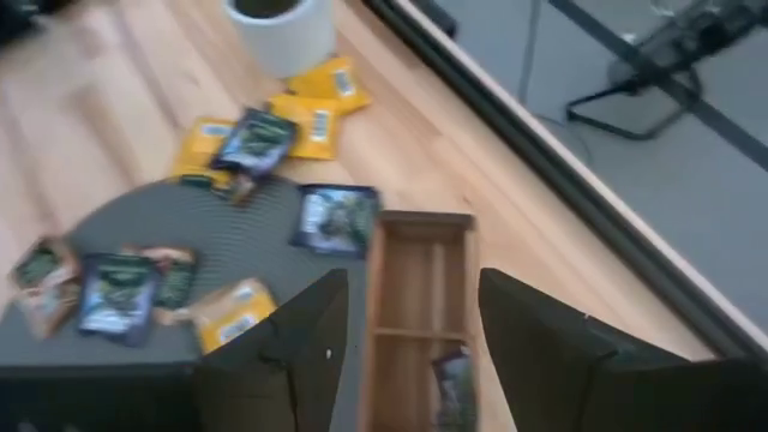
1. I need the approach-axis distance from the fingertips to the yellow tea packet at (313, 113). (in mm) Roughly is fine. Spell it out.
two hundred ninety millimetres
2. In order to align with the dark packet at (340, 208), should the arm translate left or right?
left
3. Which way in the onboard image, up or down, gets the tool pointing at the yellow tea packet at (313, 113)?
up
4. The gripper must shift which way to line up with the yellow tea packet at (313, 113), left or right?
left
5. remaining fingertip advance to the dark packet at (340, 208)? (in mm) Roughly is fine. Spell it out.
two hundred twenty millimetres
